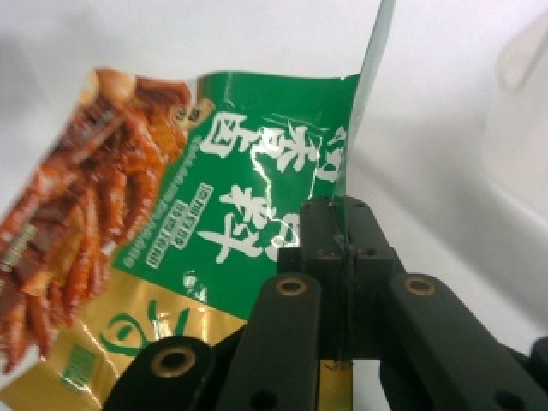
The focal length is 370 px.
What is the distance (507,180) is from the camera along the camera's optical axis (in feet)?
0.468

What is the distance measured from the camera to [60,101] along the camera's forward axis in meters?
0.236

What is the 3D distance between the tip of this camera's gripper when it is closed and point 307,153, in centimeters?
5.0

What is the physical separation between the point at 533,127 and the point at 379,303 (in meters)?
0.129

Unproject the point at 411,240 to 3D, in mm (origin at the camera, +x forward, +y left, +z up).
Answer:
(141, -54, -14)

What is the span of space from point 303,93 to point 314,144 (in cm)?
2.8

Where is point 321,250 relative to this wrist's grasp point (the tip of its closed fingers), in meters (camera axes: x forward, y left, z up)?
(-0.027, 0.006, -0.002)

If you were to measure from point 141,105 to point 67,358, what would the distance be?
0.118 m

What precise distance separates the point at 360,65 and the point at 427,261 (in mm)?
111

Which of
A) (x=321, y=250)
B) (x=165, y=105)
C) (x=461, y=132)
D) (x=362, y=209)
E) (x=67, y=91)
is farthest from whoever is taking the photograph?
(x=67, y=91)

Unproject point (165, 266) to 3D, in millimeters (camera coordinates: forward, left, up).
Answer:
(144, 41, -23)

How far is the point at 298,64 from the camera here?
20.5 cm

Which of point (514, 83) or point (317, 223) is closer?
point (317, 223)

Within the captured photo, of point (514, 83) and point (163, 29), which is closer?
point (514, 83)

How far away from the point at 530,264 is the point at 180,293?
0.415ft

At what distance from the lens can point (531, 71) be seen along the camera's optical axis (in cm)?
16.6

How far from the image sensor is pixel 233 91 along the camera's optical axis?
0.173 m

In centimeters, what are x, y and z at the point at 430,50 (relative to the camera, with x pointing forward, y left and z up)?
(18.9, -8.2, 8.1)

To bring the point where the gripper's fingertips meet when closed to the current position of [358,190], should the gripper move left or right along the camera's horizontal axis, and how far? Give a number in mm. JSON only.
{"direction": "right", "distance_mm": 20}

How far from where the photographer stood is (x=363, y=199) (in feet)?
0.511

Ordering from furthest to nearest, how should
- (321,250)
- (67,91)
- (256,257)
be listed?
1. (67,91)
2. (256,257)
3. (321,250)

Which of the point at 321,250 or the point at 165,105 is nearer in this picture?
the point at 321,250

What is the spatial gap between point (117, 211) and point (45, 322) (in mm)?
51

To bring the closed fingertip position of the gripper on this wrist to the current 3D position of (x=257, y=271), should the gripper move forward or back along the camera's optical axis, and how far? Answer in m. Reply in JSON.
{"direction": "forward", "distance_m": 0.024}

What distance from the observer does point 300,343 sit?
2.25 inches

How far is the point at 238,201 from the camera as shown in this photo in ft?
0.485

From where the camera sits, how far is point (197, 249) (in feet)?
0.468
